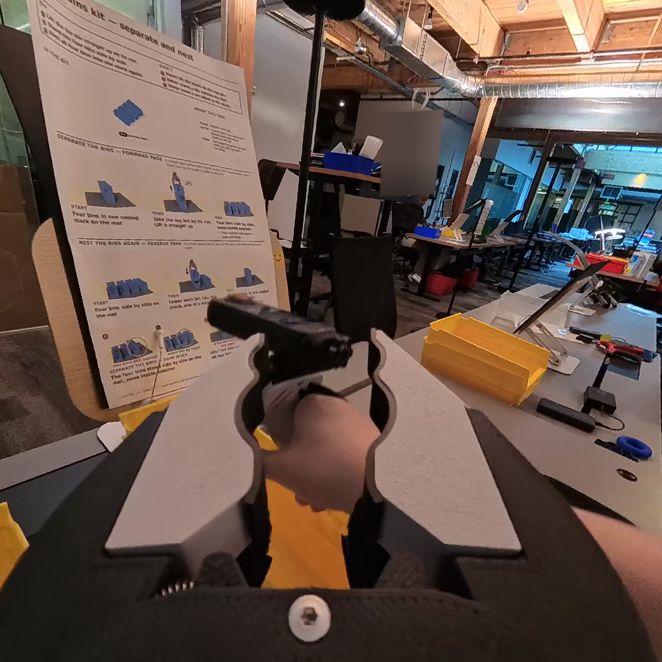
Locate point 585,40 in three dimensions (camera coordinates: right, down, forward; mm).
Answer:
(2987, -3369, 4714)

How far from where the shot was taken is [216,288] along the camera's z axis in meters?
0.52

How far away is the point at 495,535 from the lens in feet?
0.20

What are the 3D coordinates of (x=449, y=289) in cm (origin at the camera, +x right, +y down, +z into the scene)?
(164.0, -53.6, 512.9)

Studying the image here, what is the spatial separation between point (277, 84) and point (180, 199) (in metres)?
5.66

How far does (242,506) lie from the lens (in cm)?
6.7

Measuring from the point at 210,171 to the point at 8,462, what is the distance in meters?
0.49

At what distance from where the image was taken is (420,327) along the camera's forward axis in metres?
3.67

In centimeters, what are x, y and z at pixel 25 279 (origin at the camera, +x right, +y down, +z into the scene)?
(-189.3, -30.8, 223.0)

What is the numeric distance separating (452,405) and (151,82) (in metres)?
0.55

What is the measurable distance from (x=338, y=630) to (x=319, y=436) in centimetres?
19.1

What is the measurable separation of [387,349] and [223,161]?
51.1 cm

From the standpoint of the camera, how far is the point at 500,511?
66mm

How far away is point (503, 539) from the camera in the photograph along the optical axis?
6.1 centimetres

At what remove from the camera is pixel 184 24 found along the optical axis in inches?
162.37

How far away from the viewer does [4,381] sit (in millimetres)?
1773

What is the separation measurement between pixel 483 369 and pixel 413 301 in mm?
3709

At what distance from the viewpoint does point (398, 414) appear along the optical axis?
90 mm
